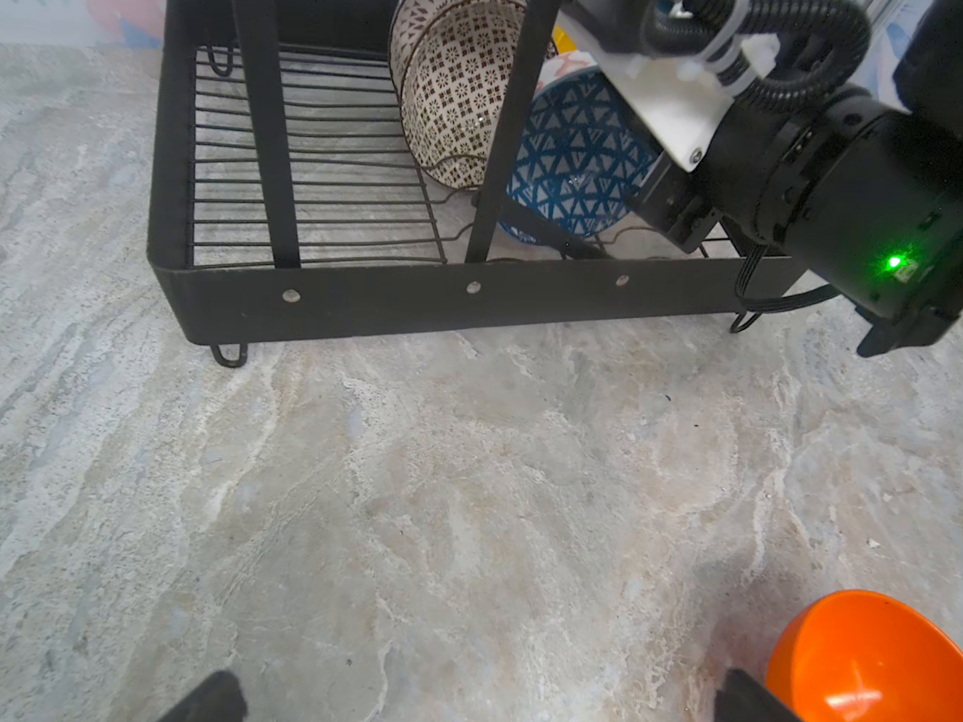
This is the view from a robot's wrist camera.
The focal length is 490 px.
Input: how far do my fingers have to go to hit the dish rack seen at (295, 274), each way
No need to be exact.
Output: 9 cm left; 4 cm up; 18 cm forward.
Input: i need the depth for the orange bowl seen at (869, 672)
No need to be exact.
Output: About 24 cm.
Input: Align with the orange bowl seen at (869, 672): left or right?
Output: Right.
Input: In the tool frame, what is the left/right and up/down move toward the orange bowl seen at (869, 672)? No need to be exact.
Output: 20 cm right; 13 cm down.
